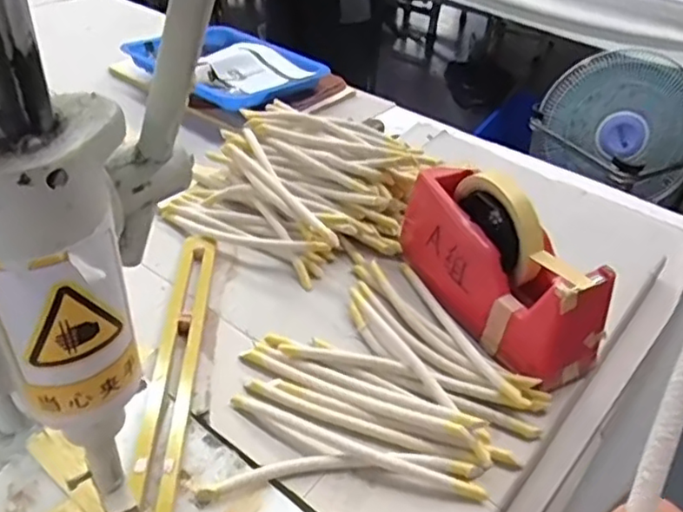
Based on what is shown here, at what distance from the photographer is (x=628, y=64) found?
5.211 ft

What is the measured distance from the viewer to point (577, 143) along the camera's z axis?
1.557 m

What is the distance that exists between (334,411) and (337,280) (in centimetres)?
15.0

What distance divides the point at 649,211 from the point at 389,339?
0.436 meters

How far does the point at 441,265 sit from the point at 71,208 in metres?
0.374

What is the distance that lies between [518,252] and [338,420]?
0.196 m

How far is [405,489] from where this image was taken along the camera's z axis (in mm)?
421

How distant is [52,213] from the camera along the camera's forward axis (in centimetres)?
22.2

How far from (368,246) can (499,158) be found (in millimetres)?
300

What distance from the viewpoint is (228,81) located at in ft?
3.075

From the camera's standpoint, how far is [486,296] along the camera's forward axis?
513mm

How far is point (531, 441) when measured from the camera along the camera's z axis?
0.456m

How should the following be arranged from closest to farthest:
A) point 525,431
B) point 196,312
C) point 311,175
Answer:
point 525,431
point 196,312
point 311,175

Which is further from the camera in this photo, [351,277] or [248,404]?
[351,277]

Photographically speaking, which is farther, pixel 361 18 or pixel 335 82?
pixel 361 18

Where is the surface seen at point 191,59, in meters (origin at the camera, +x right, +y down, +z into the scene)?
(-0.065, -0.085, 0.273)

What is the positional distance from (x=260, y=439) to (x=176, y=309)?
14.7cm

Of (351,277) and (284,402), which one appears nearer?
(284,402)

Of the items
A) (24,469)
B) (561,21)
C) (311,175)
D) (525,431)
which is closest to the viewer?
(24,469)

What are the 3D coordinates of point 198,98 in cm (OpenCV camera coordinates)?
(-20.1, -22.1, 88.8)

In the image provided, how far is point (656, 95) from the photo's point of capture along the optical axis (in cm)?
153.2

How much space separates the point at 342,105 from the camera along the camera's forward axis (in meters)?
1.005

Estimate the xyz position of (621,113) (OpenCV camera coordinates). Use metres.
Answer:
(0.691, -0.352, 1.559)
